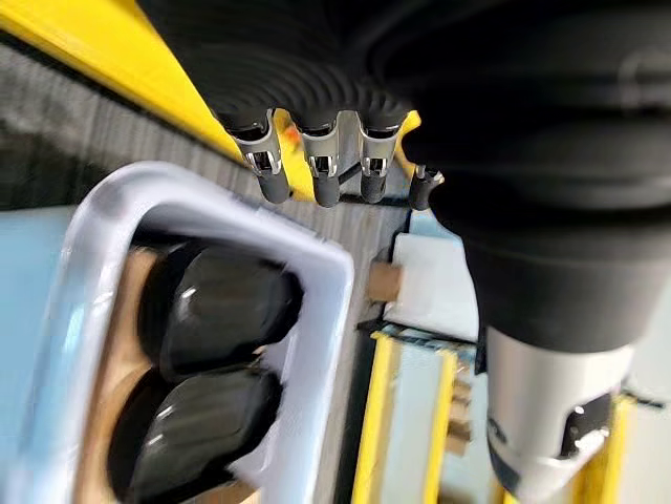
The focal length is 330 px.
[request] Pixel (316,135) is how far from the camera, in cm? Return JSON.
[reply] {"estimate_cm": 14.2}
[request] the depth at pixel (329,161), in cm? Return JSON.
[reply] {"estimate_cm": 16.0}
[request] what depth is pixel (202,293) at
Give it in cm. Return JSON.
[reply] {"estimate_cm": 32.3}
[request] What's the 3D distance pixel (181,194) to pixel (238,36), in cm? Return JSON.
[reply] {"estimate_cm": 19.2}
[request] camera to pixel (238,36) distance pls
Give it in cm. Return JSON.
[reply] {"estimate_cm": 6.6}
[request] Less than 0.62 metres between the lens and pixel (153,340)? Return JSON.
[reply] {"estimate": true}
